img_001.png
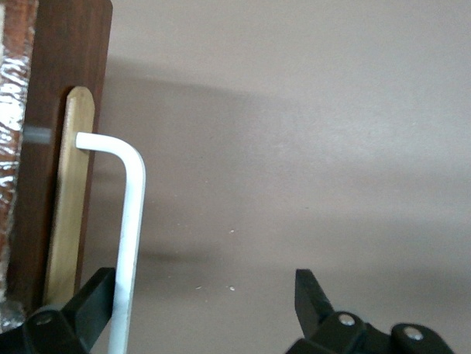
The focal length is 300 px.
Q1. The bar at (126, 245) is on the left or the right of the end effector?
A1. Left

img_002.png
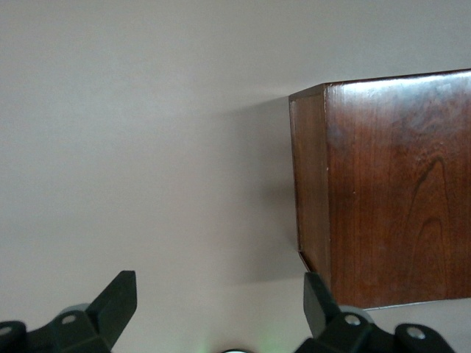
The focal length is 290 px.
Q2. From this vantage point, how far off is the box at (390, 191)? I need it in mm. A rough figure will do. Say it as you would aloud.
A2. Four hundred two millimetres

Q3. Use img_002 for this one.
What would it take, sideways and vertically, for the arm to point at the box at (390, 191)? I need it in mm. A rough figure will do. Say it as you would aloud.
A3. Right by two hundred twenty-six millimetres and up by twenty-four millimetres

